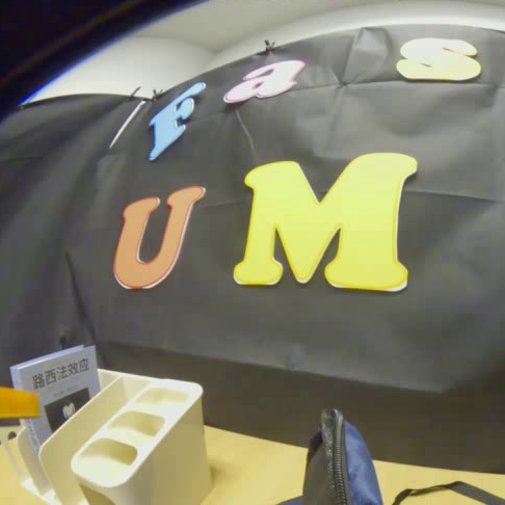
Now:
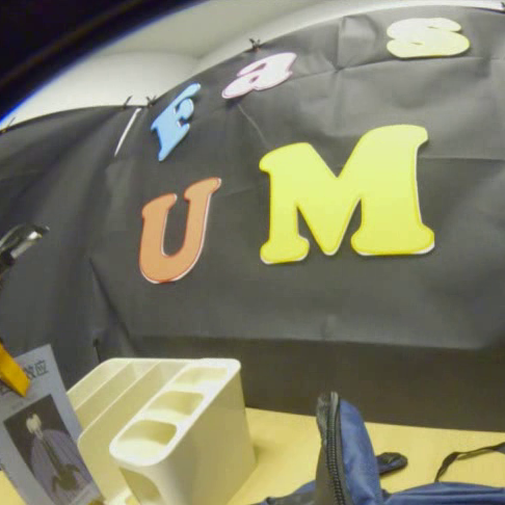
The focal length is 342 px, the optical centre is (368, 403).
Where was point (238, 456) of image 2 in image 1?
[194, 480]
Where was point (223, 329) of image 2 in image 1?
[189, 346]
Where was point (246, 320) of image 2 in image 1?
[213, 339]
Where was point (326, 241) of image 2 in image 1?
[300, 268]
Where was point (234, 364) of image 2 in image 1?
[196, 388]
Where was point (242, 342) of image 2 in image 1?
[206, 361]
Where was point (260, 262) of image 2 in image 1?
[233, 281]
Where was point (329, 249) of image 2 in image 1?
[302, 277]
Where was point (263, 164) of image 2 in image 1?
[248, 179]
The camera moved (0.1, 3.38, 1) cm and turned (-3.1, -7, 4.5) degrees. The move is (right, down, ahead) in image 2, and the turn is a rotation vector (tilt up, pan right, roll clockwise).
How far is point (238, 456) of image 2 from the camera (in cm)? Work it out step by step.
In image 1: (194, 480)
Lens distortion: too large to triangulate
Depth ≈ 46.7 cm
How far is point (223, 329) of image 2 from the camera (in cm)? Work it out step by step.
In image 1: (189, 346)
Lens distortion: too large to triangulate
Depth ≈ 69.7 cm
